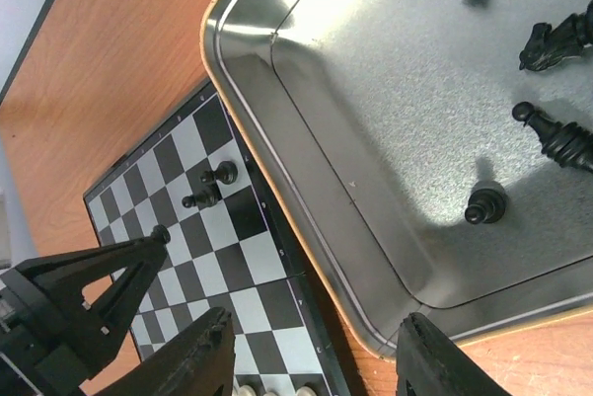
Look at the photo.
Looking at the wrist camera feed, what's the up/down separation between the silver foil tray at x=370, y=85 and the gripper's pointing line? 3.1cm up.
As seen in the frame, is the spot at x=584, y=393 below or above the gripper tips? Below.
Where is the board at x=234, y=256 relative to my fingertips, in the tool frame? 6.0cm left, 9.2cm down, 15.1cm forward.
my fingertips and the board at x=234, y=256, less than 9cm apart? No.
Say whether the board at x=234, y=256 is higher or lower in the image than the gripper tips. Higher.
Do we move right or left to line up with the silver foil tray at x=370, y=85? Right.
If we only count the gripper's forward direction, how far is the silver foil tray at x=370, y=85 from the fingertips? Approximately 13.4cm.
